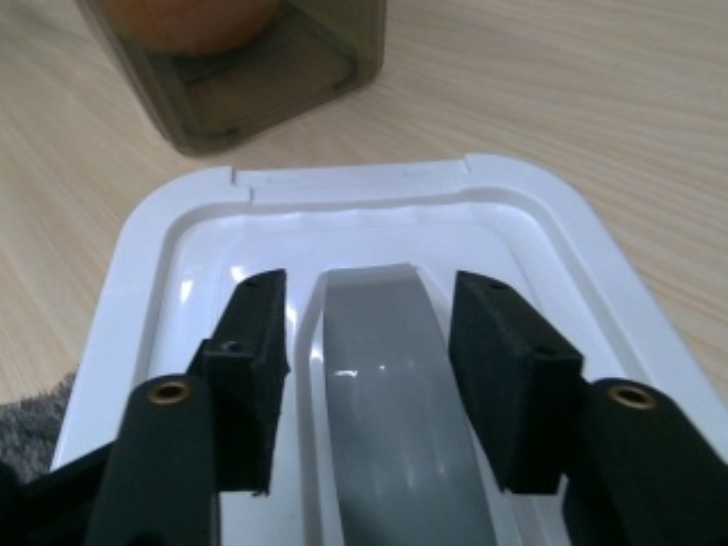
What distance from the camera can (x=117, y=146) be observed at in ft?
0.84

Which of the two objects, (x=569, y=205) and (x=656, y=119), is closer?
(x=569, y=205)

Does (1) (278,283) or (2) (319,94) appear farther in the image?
(2) (319,94)

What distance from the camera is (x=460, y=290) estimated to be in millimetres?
100

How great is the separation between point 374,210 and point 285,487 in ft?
0.35

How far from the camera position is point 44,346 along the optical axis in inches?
6.94

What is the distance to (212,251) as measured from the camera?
0.17 meters

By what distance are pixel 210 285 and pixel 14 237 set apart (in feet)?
0.41

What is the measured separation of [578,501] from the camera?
70 mm

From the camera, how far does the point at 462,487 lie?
81 millimetres

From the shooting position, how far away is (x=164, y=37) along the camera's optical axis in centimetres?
18.8

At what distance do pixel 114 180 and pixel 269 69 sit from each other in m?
0.10

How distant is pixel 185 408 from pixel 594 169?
20.4 centimetres

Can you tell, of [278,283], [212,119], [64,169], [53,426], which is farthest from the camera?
[64,169]

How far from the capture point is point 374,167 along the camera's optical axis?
197 millimetres

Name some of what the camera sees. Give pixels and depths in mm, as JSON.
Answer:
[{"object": "lid", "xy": [180, 228], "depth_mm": 171}]

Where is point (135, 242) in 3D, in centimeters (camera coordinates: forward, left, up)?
(16.2, 7.8, 1.0)

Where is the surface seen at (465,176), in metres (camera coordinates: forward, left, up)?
(0.196, -0.039, 0.037)
